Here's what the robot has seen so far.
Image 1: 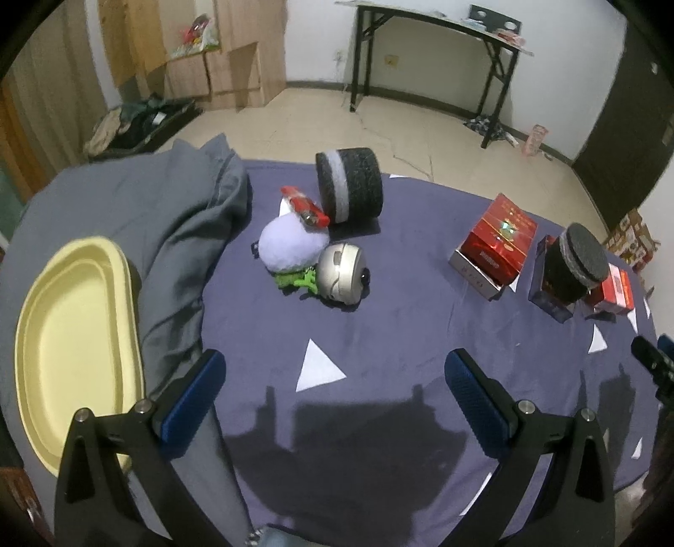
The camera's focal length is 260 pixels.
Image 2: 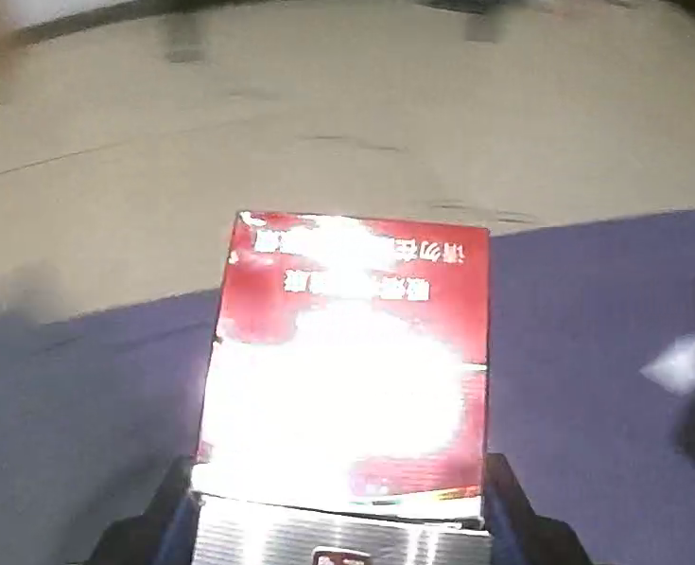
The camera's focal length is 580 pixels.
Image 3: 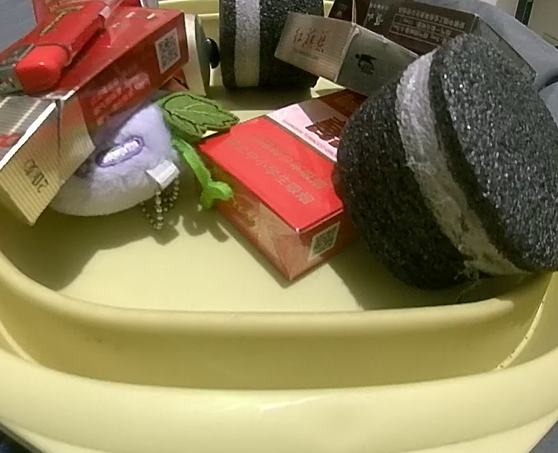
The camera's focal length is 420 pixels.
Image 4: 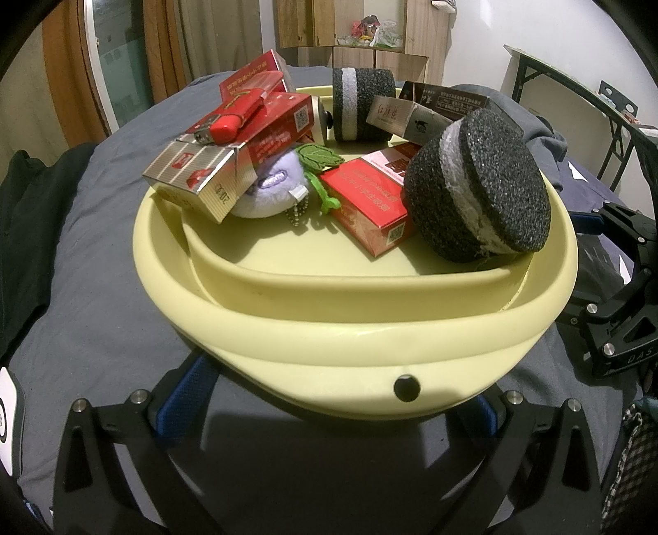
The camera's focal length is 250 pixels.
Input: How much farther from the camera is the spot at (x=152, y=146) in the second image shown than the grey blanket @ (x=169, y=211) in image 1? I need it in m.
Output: 1.018 m
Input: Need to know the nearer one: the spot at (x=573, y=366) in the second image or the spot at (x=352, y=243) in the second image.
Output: the spot at (x=352, y=243) in the second image
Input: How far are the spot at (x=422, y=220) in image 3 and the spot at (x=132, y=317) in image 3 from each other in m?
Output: 0.071 m
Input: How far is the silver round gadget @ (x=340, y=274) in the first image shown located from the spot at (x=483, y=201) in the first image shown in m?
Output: 0.221 m
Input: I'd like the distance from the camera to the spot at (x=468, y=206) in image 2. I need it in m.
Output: 1.126 m
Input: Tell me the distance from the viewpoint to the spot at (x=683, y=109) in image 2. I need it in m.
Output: 1.473 m
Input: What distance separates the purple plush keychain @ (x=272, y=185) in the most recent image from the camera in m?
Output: 0.113 m
